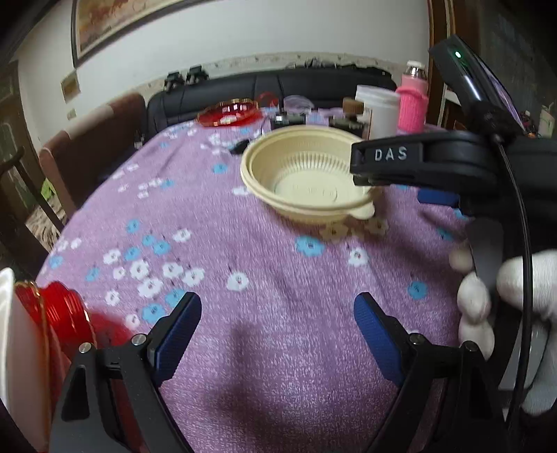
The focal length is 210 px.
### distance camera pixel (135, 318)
143 mm

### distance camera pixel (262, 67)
1187 mm

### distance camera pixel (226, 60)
1135 mm

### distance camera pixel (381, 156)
105 mm

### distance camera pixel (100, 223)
230 mm

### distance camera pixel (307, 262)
178 mm

